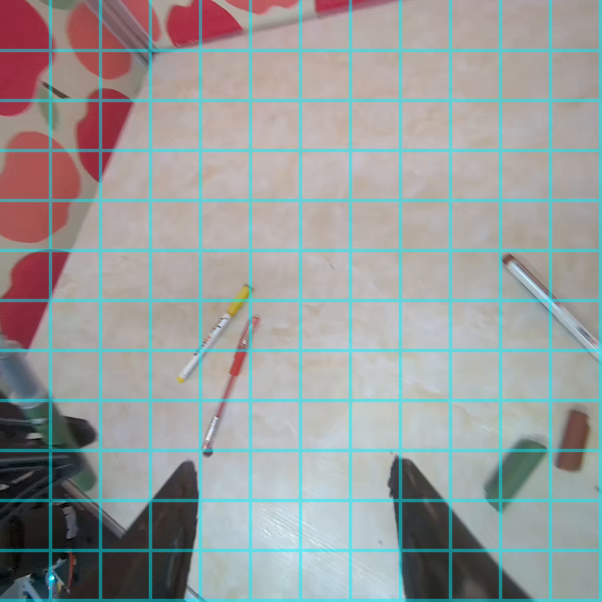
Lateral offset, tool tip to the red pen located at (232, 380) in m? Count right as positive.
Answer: -0.069
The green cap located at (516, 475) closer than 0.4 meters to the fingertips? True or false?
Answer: True.
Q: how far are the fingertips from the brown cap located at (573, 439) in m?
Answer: 0.262
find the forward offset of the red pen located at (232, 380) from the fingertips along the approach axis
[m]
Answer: 0.245
